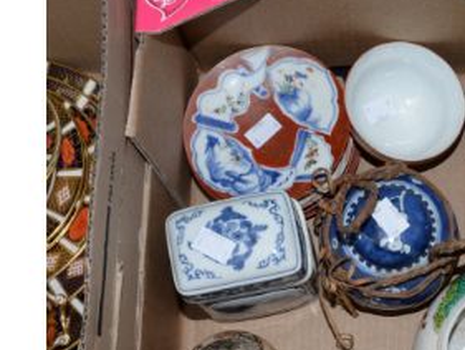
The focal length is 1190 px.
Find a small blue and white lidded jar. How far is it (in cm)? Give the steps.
Pixel: (242, 256)
Edges: (169, 251), (313, 261)
Size in the image = sqrt((313 - 169)^2 + (261 - 251)^2) = 144 px
Actual size: about 12.1 cm
Distance from the camera = focal length * actual size / size in the image = 1190 * 12.1 / 144 = 100.0 cm
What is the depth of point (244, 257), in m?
0.991
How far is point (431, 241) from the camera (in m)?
1.024
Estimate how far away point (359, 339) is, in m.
1.114
